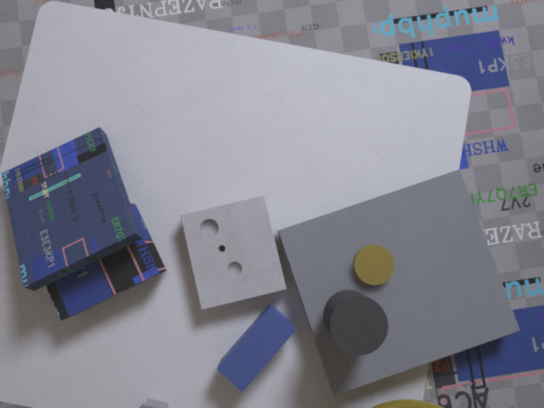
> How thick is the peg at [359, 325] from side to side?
approx. 46 mm
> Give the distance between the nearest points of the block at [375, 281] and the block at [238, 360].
approx. 13 mm
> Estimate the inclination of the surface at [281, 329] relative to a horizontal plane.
approx. 0°
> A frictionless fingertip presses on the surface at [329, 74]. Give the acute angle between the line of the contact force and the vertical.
approx. 0°
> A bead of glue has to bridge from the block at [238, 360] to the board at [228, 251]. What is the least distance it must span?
approx. 11 mm
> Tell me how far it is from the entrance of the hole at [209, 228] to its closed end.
approx. 6 mm
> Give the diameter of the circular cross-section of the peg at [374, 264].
approx. 36 mm
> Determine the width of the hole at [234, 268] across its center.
approx. 13 mm
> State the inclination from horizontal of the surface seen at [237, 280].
approx. 0°
